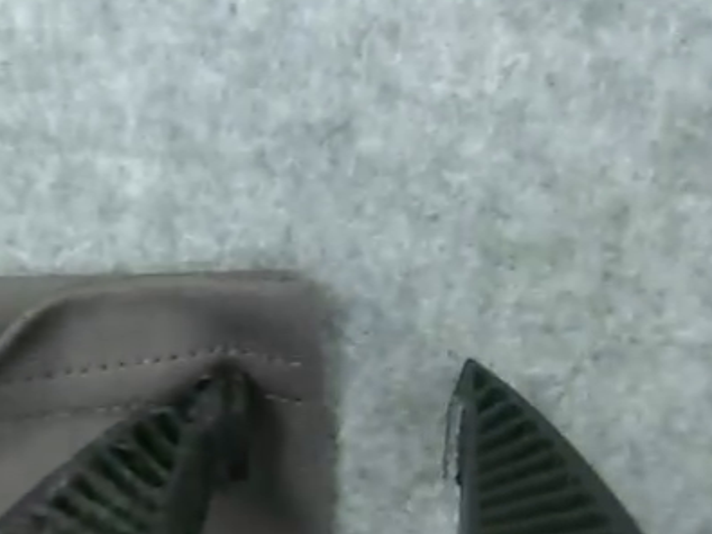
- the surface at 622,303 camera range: 127mm.
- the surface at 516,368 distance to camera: 126mm.
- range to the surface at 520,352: 125mm.
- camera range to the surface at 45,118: 114mm.
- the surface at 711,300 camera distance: 128mm.
